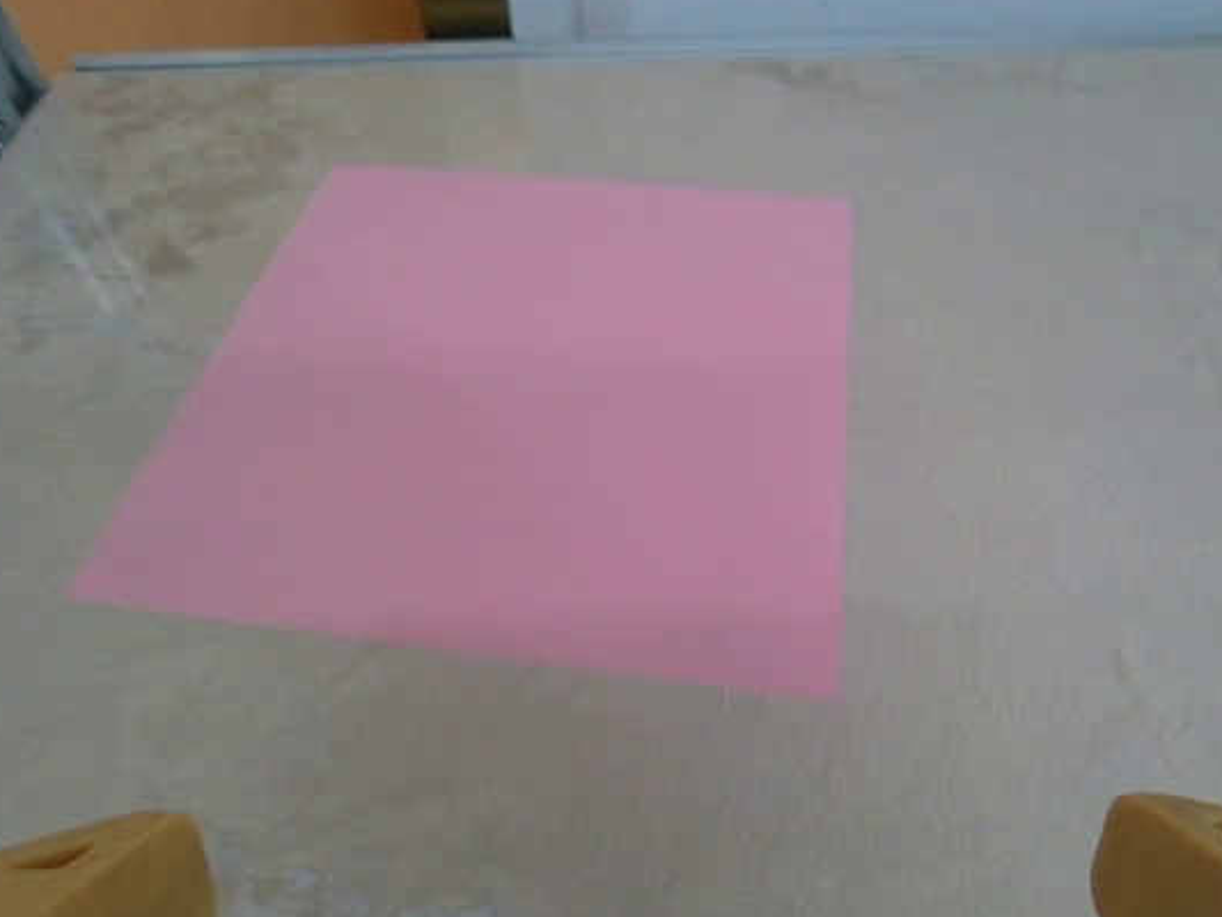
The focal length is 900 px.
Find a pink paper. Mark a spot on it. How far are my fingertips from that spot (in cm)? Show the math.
Where the fingertips would meet: pixel (642, 840), depth ≈ 9.4 cm
Pink paper: pixel (523, 418), depth ≈ 25.9 cm
Ahead = object depth - fingertip depth = 25.9 - 9.4 = 16.5 cm
Right of the fingertips ≈ -3.3 cm
Down from the fingertips ≈ -6.2 cm
Straight-line distance = √(ahead² + right² + down²) = √(16.5² + (-3.3)² + (-6.2)²) = 17.9 cm
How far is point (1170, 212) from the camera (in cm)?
30.9
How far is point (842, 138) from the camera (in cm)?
34.0
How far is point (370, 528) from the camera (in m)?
0.24
